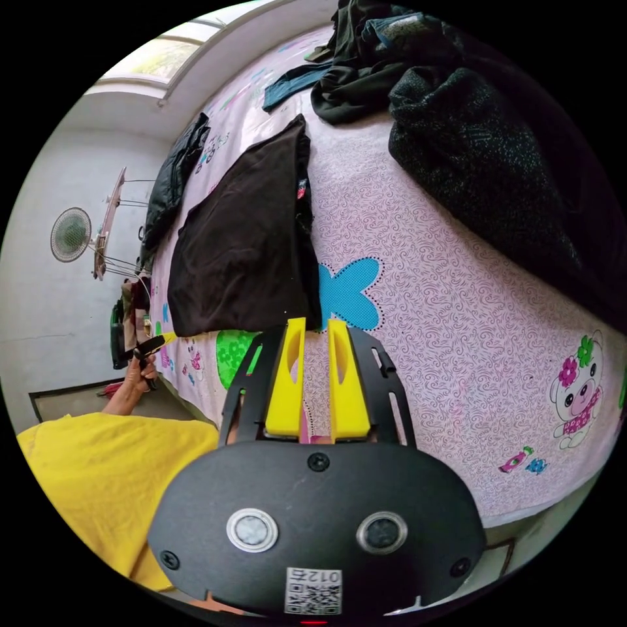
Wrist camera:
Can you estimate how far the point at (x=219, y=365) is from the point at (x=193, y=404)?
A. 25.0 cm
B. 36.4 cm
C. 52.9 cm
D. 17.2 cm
B
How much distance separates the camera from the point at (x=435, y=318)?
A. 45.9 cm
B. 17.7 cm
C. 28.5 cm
B
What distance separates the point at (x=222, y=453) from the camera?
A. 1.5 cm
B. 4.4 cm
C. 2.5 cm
B
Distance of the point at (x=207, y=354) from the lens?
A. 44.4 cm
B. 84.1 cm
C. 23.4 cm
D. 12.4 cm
A
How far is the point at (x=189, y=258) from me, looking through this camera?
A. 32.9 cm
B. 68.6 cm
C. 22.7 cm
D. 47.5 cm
D
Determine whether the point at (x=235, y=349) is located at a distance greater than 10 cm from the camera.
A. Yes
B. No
A
